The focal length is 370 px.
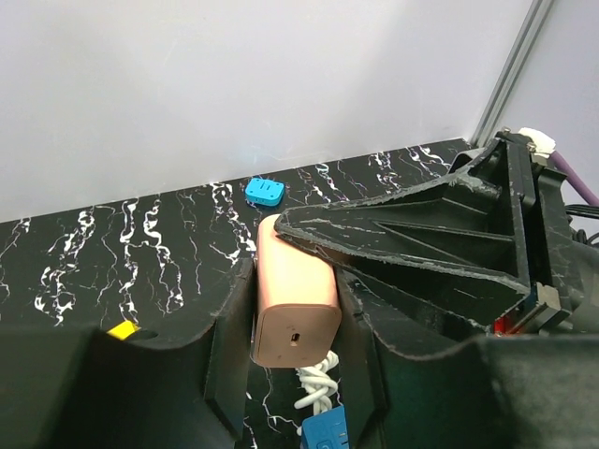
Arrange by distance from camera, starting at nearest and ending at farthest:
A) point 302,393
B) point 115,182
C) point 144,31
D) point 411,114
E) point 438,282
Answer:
point 438,282 → point 302,393 → point 144,31 → point 115,182 → point 411,114

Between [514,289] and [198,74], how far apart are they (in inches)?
22.14

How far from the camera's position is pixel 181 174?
0.67m

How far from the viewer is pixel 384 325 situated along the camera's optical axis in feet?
0.28

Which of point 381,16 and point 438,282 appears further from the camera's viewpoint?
point 381,16

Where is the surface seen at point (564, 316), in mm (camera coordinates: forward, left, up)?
(112, -82, -28)

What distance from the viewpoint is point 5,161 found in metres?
0.54

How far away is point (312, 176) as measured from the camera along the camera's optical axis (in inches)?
29.21

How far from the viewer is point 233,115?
627 mm

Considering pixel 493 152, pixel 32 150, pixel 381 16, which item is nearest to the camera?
pixel 493 152

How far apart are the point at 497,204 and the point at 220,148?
22.84 inches

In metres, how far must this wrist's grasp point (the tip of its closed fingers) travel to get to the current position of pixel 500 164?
0.10

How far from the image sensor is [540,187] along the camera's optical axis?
15.4 centimetres

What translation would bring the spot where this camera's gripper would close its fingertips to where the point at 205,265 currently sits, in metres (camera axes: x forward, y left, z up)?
(0.419, 0.147, -0.039)

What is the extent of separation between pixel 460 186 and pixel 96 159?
1.983ft

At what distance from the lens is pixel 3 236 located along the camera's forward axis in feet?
1.93

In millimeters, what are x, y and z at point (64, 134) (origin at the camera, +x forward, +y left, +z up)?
(546, 358, 142)

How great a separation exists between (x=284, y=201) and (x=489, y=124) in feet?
1.75

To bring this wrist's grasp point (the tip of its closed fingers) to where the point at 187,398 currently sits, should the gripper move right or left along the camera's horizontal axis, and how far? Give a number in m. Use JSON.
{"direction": "left", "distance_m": 0.016}

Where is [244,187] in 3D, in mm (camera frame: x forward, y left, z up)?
(707, 108, 78)

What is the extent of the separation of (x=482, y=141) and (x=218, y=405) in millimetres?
950

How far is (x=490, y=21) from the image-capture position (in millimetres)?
679

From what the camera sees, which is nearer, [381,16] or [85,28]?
[85,28]

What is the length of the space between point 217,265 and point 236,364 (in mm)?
485

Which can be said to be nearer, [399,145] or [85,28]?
[85,28]

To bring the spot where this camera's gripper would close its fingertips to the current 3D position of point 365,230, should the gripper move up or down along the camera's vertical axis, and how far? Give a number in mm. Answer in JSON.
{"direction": "up", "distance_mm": 18}

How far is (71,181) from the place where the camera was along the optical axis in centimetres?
60.4
